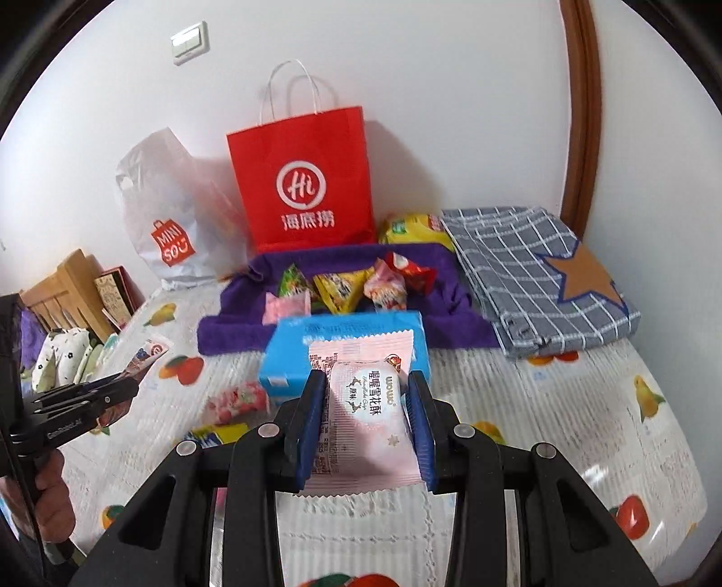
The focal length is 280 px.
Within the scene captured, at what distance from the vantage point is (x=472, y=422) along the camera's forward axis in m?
0.237

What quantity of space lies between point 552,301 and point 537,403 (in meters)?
0.164

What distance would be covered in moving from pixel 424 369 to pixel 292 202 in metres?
0.360

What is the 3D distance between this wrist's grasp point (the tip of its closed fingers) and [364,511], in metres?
0.134

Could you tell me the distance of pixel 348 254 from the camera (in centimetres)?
47.6

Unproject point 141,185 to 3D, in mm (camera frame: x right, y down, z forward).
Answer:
(-383, -207, 322)

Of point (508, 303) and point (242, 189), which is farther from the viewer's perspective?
point (242, 189)

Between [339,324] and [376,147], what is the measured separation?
381 mm

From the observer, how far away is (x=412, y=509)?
0.176 meters

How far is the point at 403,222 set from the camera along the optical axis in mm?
508

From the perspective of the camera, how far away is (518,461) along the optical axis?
0.210 feet

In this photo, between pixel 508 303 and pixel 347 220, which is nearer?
pixel 508 303

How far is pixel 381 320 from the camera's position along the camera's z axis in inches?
10.86

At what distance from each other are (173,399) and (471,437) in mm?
354

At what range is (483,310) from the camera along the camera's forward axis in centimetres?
33.5

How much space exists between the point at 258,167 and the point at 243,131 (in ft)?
0.232

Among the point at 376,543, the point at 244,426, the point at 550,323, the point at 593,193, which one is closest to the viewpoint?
the point at 376,543

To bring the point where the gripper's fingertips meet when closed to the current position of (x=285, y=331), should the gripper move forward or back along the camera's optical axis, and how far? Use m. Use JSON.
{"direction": "forward", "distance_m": 0.148}

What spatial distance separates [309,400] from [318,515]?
0.159m

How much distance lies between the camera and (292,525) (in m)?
0.168

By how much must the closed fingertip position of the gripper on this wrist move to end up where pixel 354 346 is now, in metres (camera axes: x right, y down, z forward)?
(-0.007, -0.018, 0.003)

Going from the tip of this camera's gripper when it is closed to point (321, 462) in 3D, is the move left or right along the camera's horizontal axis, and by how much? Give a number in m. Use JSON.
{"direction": "left", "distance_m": 0.018}

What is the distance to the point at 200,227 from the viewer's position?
0.420 meters

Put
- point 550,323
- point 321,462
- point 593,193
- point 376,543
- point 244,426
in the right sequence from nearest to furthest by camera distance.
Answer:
point 321,462
point 376,543
point 244,426
point 550,323
point 593,193

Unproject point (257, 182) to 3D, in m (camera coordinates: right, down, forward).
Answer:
(-0.186, -0.212, 0.414)

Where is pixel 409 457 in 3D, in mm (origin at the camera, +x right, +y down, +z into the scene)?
(15, 55, 90)
